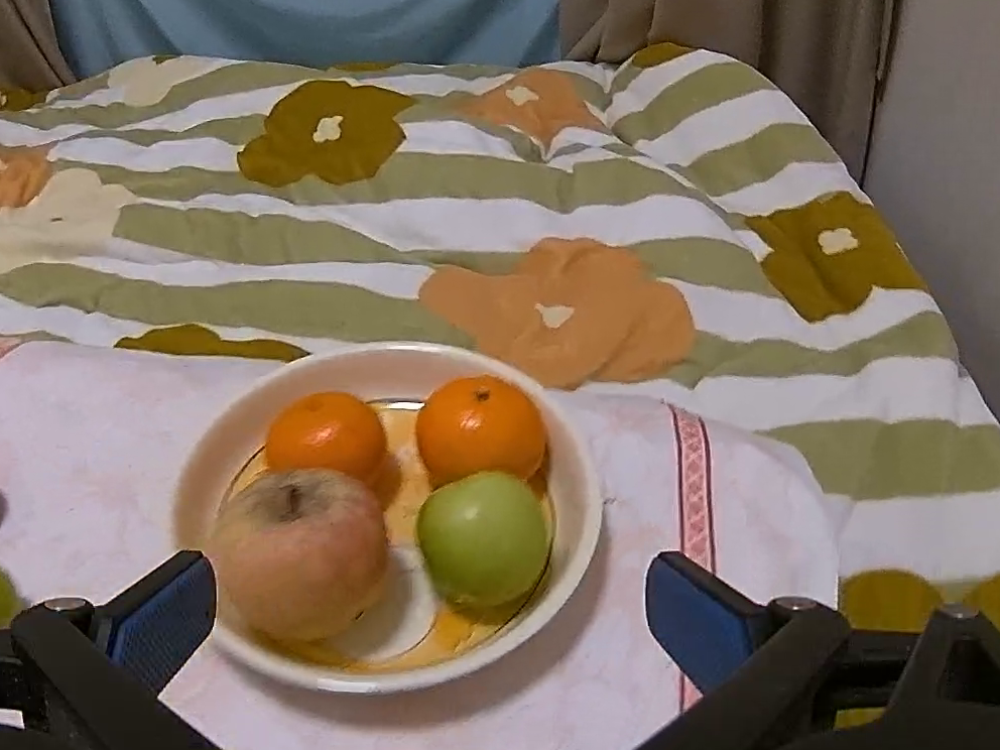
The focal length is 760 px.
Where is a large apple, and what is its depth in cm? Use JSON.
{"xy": [301, 555], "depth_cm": 27.1}
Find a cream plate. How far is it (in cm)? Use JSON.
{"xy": [577, 530], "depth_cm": 31.9}
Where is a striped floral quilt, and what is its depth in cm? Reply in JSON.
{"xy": [365, 218], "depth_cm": 89.4}
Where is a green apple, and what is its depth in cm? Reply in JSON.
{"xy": [483, 537], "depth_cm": 29.4}
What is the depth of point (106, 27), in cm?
150.5
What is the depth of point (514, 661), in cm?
30.4
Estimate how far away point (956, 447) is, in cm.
53.5
